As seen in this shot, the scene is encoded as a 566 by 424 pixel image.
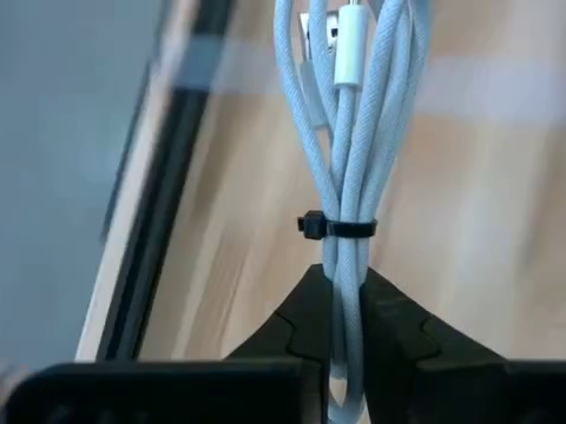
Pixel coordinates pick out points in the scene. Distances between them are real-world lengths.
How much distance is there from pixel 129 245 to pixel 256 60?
14.9 centimetres

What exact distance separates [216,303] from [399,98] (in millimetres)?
204

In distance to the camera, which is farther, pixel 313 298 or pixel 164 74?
pixel 164 74

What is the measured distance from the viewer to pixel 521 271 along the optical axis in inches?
9.34

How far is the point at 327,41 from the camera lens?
8.7 centimetres

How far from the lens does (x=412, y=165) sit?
0.247m

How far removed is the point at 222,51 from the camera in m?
0.262

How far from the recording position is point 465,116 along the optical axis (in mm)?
245

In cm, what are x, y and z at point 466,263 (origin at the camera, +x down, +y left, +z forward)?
(3.4, -12.0, 24.1)

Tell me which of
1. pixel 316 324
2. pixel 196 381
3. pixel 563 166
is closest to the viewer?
pixel 196 381

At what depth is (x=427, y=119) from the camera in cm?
24.7

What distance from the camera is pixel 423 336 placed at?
6.4 cm

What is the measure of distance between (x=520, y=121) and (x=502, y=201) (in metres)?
0.055

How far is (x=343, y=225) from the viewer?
8.6 centimetres

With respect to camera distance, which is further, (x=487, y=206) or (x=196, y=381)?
(x=487, y=206)

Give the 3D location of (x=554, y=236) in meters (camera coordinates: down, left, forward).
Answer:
(0.016, -0.177, 0.236)

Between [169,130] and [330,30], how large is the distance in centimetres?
18.2

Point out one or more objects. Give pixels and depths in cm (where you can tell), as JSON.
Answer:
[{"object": "white plug", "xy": [349, 53], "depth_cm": 8.5}, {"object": "black tie", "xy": [333, 227]}]
